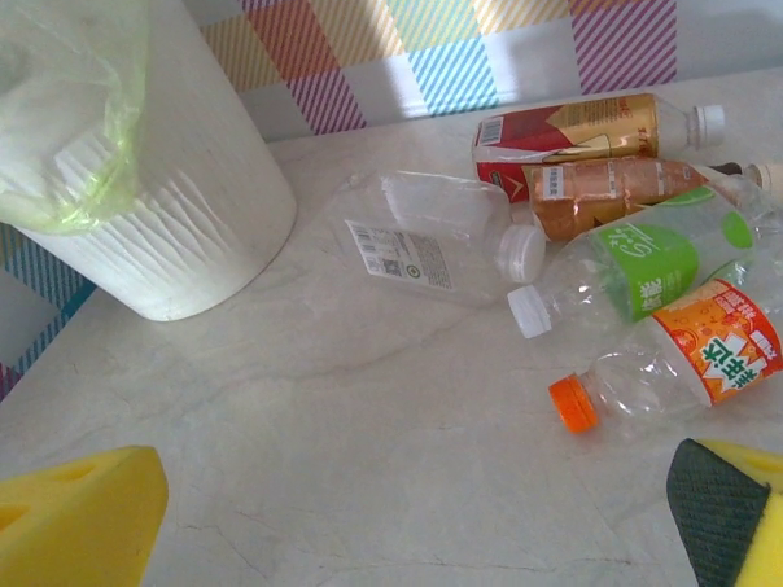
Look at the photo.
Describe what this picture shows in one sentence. Several empty plastic bottles lie on a pale surface near a white bin lined with a thin yellow-green bag, with yellow gripper fingers at the lower corners.
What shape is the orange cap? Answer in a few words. A short cylinder
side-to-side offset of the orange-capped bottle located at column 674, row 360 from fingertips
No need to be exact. Right by 133 mm.
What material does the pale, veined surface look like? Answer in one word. Marble
